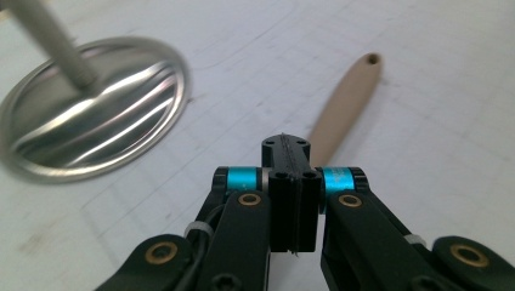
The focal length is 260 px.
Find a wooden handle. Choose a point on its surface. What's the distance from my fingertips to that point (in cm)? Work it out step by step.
Where the fingertips would meet: at (280, 162), depth ≈ 11.4 cm
Wooden handle: at (355, 89), depth ≈ 18.5 cm
Ahead = object depth - fingertip depth = 18.5 - 11.4 = 7.1 cm
Right of the fingertips ≈ 5.9 cm
Down from the fingertips ≈ -4.7 cm
Straight-line distance = √(ahead² + right² + down²) = √(7.1² + 5.9² + (-4.7)²) = 10.4 cm
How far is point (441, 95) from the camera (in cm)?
18.9
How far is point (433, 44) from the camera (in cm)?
21.8
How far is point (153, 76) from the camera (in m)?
0.210
